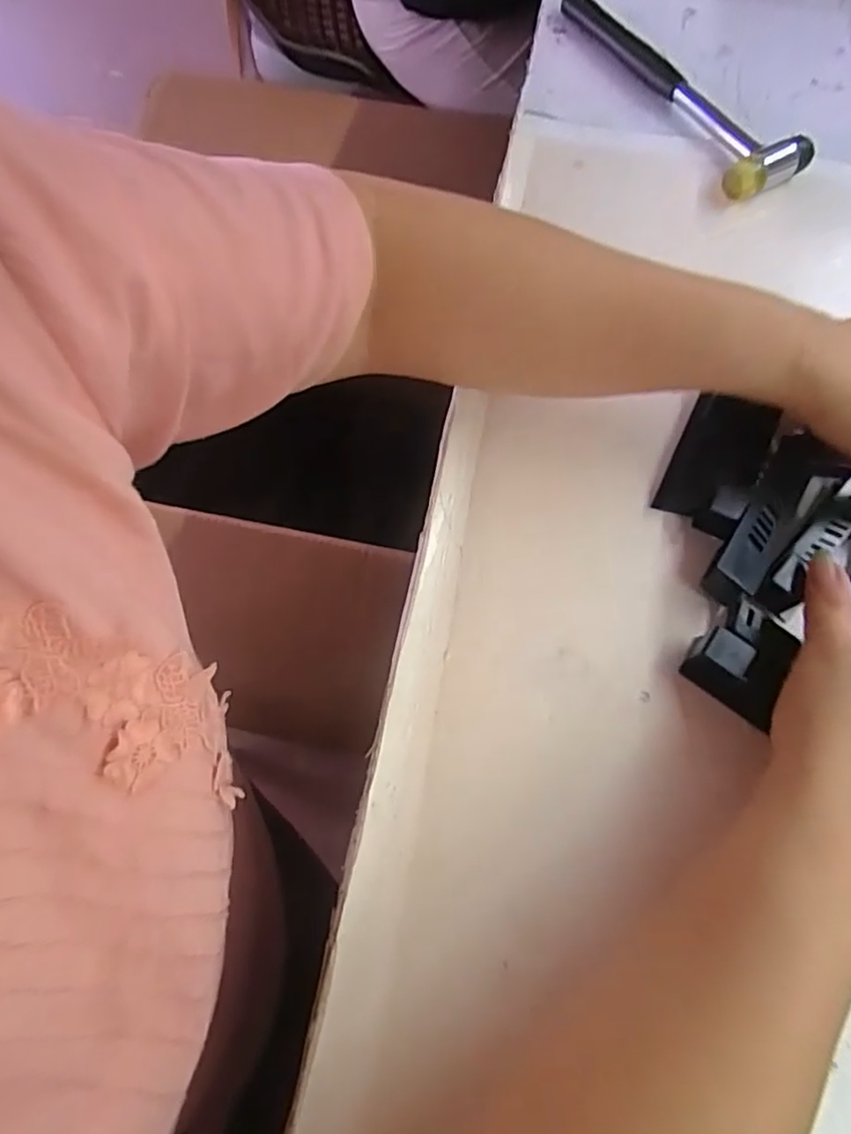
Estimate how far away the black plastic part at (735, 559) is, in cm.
31.5
